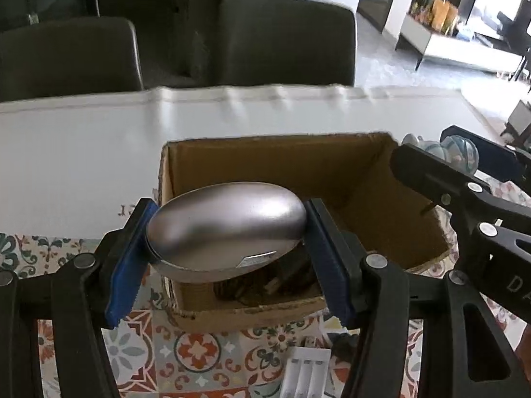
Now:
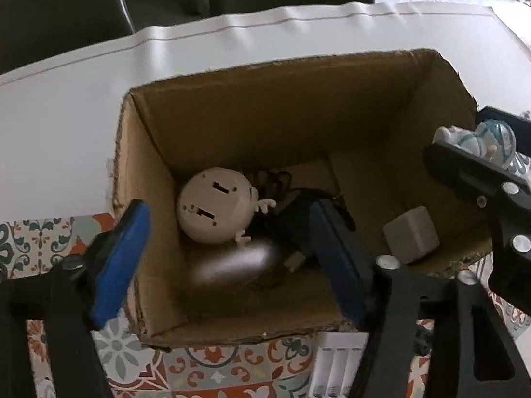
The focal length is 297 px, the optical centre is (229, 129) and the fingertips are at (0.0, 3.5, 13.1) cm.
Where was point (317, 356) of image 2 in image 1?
[286, 367]
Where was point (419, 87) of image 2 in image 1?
[375, 163]
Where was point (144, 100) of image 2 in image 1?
[176, 152]
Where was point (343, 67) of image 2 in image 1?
[316, 144]
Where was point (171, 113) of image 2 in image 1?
[193, 166]
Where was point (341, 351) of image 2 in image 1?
[307, 363]
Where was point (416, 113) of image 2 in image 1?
[373, 181]
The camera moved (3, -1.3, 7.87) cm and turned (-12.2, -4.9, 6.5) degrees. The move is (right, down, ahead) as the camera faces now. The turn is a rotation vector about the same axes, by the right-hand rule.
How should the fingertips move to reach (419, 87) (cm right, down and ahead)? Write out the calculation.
Same point in image 1: (375, 163)
Lens distortion: too large to triangulate
Depth by eye ≈ 21.3 cm
Right of the camera ≈ 16.1 cm
Down from the camera ≈ -3.6 cm
Offset = (right, down, depth) − fingertips = (16.1, -3.6, 21.3) − (0.0, 3.5, 13.1) = (16.1, -7.1, 8.2) cm
Is that point where the fingertips would close? no
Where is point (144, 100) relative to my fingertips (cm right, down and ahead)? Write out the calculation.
Same point in image 1: (176, 152)
Lens distortion: small
With the camera's turn undone = (176, 152) rotated by (12.2, 4.9, -6.5) degrees = (201, 93)
Parallax in x = 201 − 144 = 57 px
Pixels from centre = 201 − 229 = -28 px
Depth = (focal length × move right − pixels from centre × move ahead) ÷ parallax = (297 × 3 − (-28) × 7.87) ÷ 57 = (891 − (-220.36)) ÷ 57 = 1111.36 ÷ 57 = 19.5 cm
Right of the camera = (x − centre x) × depth ÷ focal length = (144 − 229) × 19.5 ÷ 297 = -5.6 cm
Down from the camera = (y − centre y) × depth ÷ focal length = (100 − 129) × 19.5 ÷ 297 = -1.9 cm
Offset = (right, down, depth) − fingertips = (-5.6, -1.9, 19.5) − (0.0, 3.5, 13.1) = (-5.6, -5.4, 6.4) cm
Is that point where the fingertips would close? no
